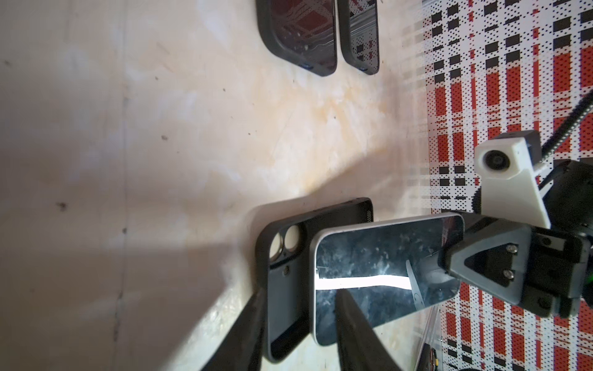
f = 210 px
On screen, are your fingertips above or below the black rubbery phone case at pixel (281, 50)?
Below.
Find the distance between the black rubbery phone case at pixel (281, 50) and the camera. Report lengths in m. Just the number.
0.124
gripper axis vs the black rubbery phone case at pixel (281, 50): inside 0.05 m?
Nope.
